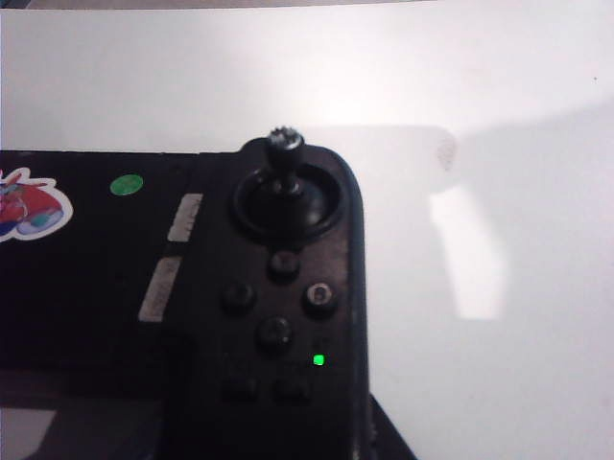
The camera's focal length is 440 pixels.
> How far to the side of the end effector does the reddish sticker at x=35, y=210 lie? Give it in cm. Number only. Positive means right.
-7.6
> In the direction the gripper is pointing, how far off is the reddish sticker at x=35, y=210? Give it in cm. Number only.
5.2
